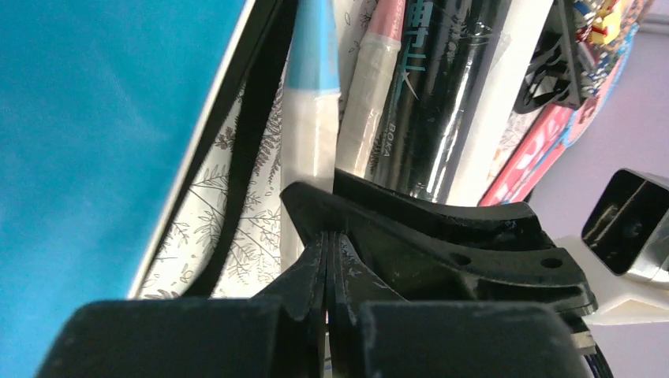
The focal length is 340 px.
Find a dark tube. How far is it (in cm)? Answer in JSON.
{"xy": [451, 33], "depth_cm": 21.2}
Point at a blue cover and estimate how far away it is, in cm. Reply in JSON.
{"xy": [110, 63], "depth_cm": 13.8}
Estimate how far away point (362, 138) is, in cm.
23.8
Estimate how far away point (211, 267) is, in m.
0.227
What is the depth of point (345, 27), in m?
0.214
